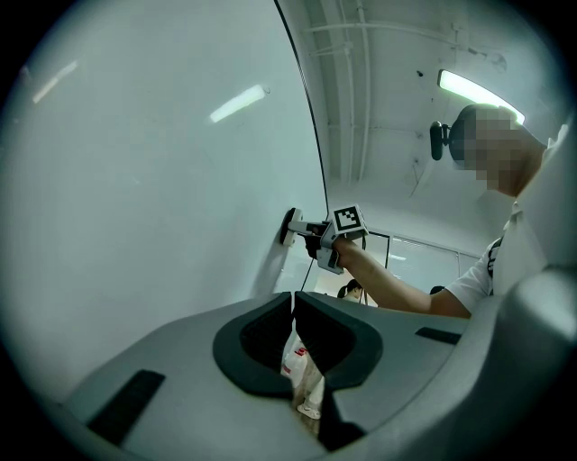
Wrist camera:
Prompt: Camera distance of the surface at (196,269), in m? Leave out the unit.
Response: 0.170

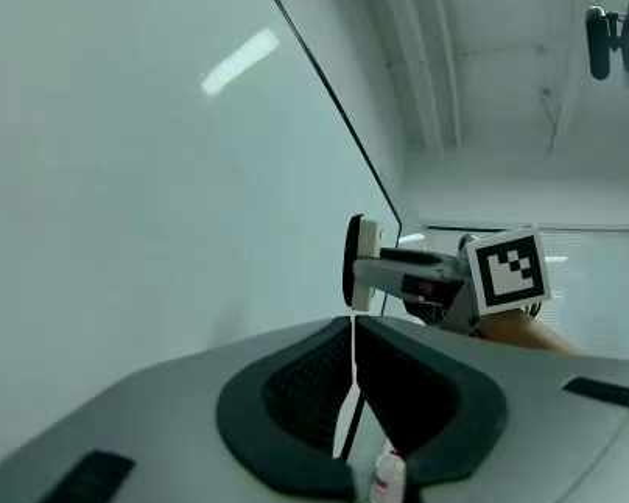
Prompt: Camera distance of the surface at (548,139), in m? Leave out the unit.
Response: 1.547

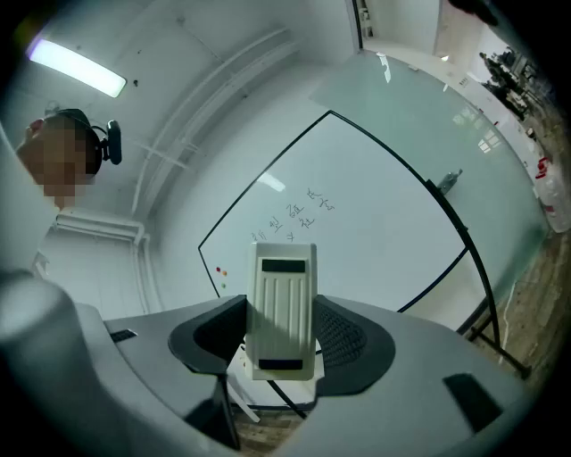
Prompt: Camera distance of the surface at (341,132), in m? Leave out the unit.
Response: 0.526

